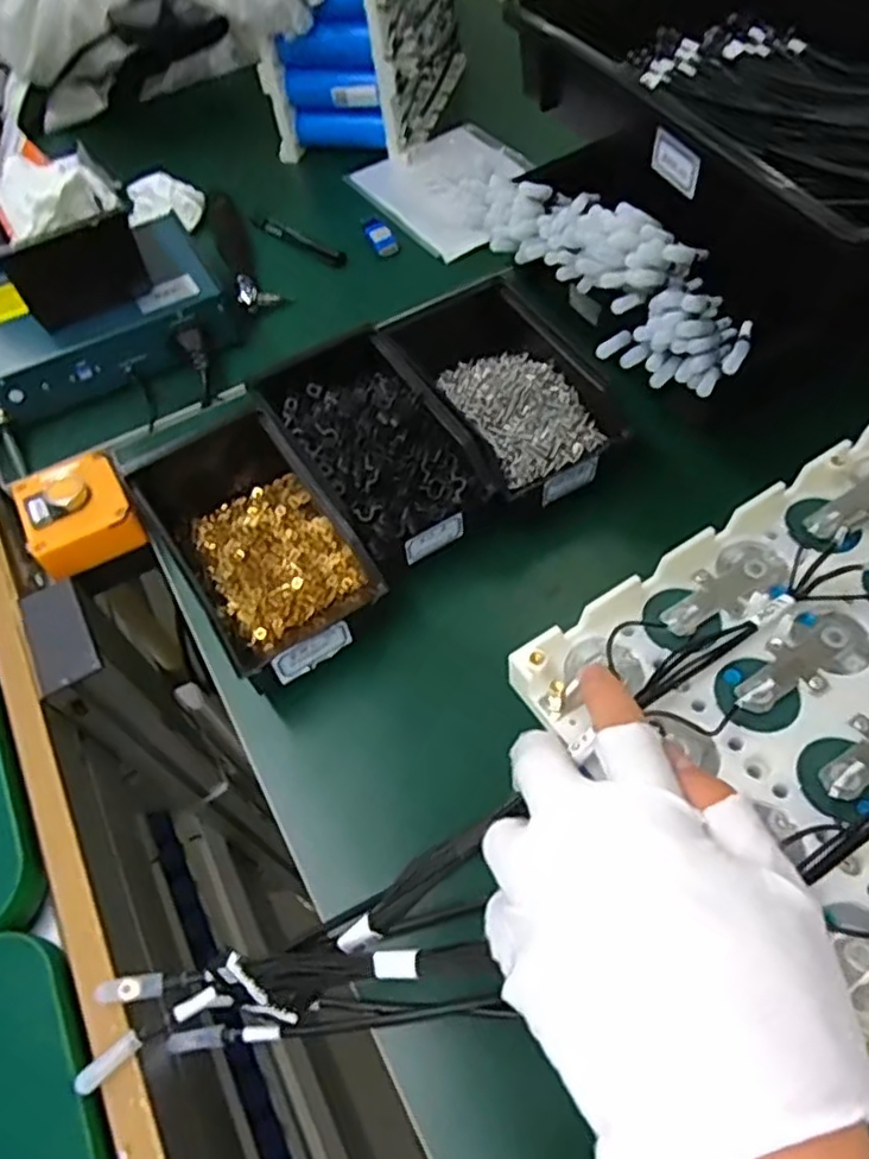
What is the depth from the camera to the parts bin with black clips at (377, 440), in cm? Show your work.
Edges: (329, 349), (463, 535)
Actual size parallel to the image plane ≈ 16.2 cm
Size in the image = √((463 − 329)² + (535 − 349)²) = 229 px
Focal length ≈ 760 px
Distance from the camera = focal length × actual size ÷ size in the image = 760 × 16.2 ÷ 229 = 53.8 cm
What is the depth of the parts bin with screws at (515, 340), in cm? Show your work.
Edges: (432, 301), (580, 486)
Actual size parallel to the image plane ≈ 17.5 cm
Size in the image = √((580 − 432)² + (486 − 301)²) = 237 px
Distance from the camera = focal length × actual size ÷ size in the image = 760 × 17.5 ÷ 237 = 56.1 cm
